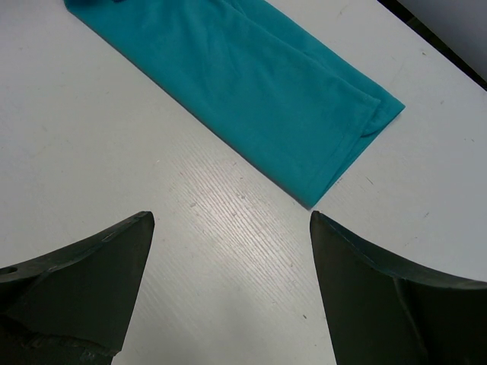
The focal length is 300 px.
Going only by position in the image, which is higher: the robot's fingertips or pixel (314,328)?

the robot's fingertips

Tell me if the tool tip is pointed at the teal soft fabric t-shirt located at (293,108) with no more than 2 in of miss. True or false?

false

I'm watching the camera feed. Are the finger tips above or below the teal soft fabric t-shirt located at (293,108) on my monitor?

below

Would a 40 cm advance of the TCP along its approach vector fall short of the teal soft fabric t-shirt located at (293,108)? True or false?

false

